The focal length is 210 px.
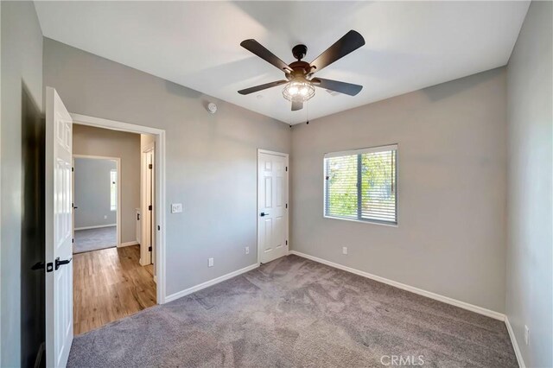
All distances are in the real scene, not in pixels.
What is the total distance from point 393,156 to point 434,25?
1714 mm

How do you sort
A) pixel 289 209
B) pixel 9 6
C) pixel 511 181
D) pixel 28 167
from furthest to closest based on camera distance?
pixel 289 209 > pixel 511 181 > pixel 28 167 > pixel 9 6

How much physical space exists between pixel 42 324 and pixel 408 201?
13.5 ft

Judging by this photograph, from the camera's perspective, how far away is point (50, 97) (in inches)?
56.9

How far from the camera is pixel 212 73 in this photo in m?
2.46

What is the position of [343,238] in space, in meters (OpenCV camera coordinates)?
(1.14, 0.94, 3.62)

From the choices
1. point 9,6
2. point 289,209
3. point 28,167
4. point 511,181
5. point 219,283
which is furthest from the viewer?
point 289,209

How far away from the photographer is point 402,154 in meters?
2.98

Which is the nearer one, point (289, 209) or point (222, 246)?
point (222, 246)

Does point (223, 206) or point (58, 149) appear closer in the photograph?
point (58, 149)

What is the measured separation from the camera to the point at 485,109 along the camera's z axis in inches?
93.7

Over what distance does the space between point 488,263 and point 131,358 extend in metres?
3.70

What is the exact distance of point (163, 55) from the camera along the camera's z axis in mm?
2135

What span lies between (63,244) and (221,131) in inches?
85.9

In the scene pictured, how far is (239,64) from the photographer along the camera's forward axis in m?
2.26

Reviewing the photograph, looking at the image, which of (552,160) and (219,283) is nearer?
(552,160)

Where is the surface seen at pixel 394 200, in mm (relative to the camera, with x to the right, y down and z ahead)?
(1726, 247, 3105)

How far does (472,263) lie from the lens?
2.47 metres

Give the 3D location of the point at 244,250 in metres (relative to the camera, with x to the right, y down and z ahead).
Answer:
(-0.53, 1.13, 3.57)

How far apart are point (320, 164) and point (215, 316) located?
9.36 ft

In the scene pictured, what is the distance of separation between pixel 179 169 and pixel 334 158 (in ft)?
8.38

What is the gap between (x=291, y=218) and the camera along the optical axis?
4438 millimetres

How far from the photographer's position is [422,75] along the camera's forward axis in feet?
8.13
